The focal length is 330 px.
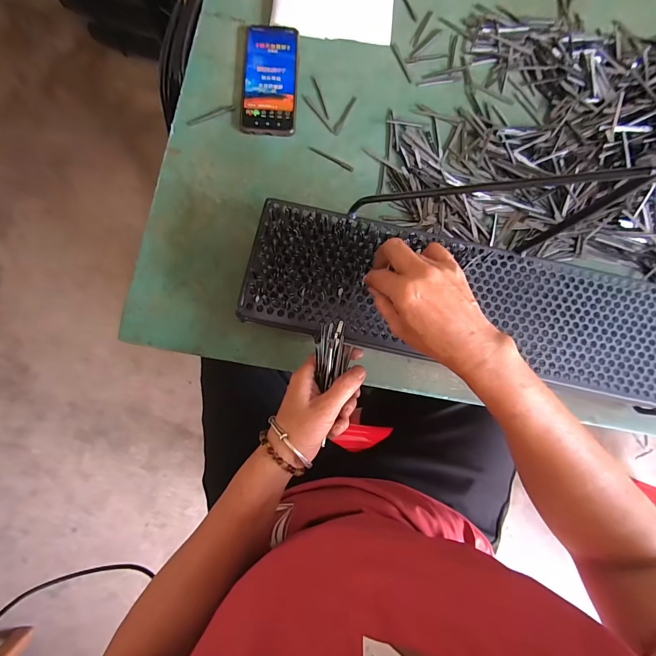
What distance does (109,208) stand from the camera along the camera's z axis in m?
1.057

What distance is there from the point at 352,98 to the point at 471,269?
312mm

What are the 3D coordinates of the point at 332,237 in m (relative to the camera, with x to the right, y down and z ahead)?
(0.005, -0.100, 0.367)

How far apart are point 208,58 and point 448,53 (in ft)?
1.161

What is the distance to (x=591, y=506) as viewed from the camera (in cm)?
25.3

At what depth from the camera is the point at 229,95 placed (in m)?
0.471

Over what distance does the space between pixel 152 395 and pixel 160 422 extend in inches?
3.29

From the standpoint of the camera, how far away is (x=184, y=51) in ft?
1.543

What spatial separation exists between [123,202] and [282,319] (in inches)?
40.08

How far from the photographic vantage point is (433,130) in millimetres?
483

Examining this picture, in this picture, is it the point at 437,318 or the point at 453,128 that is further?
the point at 453,128

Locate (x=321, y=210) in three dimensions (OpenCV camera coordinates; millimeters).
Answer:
(-8, -136, 387)

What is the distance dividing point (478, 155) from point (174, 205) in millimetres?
430

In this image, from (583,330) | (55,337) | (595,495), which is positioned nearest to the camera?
(595,495)

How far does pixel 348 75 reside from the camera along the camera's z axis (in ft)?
1.606

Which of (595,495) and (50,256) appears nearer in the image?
(595,495)

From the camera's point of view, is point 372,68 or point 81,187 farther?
point 81,187

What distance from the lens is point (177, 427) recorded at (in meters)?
1.023

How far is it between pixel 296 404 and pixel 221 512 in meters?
0.114

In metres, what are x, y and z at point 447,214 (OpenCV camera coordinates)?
(0.165, -0.156, 0.458)

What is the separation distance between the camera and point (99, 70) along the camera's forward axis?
109.1 centimetres

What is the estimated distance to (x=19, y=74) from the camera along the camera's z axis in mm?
1046

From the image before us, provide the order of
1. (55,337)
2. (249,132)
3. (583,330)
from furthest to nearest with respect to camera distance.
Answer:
(55,337) → (249,132) → (583,330)
